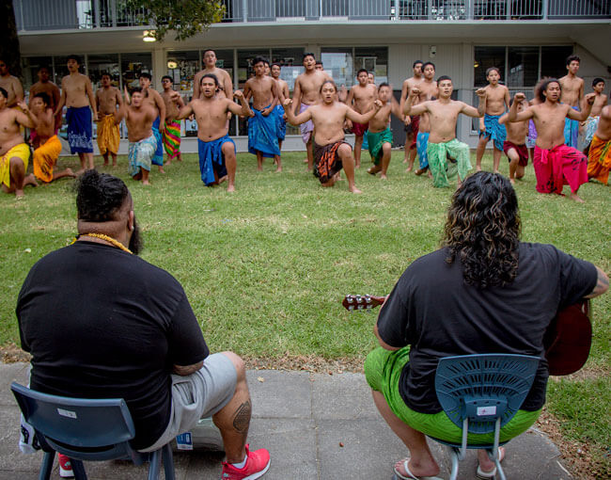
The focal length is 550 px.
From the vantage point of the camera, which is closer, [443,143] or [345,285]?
[345,285]

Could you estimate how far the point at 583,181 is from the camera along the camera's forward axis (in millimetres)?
7188

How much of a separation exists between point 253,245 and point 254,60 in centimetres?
554

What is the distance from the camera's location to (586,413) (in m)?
2.84

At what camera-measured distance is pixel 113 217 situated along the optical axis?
2.03 meters

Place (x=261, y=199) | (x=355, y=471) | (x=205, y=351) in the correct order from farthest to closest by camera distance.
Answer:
(x=261, y=199) > (x=355, y=471) > (x=205, y=351)

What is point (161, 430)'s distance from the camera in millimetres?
1936

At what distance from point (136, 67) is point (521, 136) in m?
11.3

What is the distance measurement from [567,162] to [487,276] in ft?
20.4

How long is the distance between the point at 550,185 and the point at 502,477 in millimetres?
6551

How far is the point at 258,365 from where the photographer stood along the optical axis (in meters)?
3.41

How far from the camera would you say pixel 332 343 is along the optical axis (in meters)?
3.61

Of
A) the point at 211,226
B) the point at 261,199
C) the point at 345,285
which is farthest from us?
the point at 261,199

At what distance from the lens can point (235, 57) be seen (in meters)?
15.3

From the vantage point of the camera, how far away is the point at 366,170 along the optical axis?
32.6ft

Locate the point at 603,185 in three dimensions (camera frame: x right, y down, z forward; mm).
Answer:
(4703, -854, 8680)

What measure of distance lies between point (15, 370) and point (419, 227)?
397cm

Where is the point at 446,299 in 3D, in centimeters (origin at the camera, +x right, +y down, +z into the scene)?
(48, 20, 187)

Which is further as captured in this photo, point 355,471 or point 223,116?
point 223,116

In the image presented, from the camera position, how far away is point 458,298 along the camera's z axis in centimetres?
187

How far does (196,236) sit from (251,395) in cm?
285

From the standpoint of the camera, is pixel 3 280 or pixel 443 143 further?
pixel 443 143

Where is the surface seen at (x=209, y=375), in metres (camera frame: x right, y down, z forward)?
(-0.38, 0.53, 2.17)
